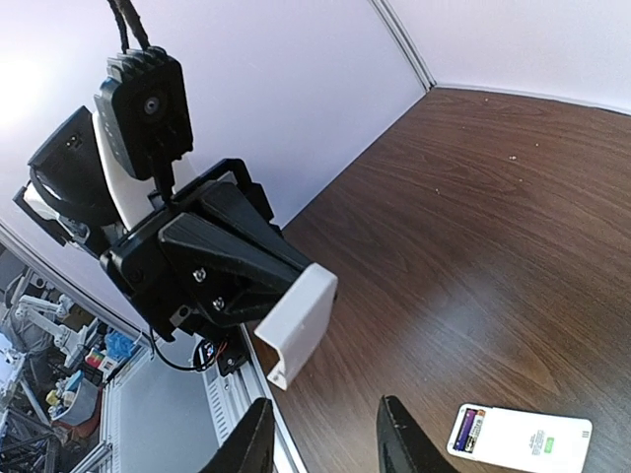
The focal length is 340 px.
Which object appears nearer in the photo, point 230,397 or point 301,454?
point 301,454

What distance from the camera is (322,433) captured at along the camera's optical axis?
0.369 metres

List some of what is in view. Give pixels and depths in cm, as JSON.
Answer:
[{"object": "batteries", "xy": [468, 430], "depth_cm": 26.9}]

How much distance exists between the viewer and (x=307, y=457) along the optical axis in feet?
1.165

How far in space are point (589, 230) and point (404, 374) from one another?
28.9 centimetres

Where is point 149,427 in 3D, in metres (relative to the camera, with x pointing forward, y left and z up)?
(0.564, 0.362, -0.408)

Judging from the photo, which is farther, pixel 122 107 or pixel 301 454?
pixel 301 454

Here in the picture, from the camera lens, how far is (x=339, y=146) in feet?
2.578

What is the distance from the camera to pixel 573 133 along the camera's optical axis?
0.413 meters

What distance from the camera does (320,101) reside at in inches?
28.77

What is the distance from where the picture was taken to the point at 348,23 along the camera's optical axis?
688 millimetres

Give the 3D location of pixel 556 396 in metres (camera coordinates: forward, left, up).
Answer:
(0.240, -0.228, -0.156)

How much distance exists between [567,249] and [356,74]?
0.617 metres

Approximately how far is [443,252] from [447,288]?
0.059m

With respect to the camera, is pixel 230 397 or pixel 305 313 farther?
pixel 230 397

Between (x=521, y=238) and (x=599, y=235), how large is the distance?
0.351 ft

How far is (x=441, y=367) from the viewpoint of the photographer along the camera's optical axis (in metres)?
0.341

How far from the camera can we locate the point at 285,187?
765 mm
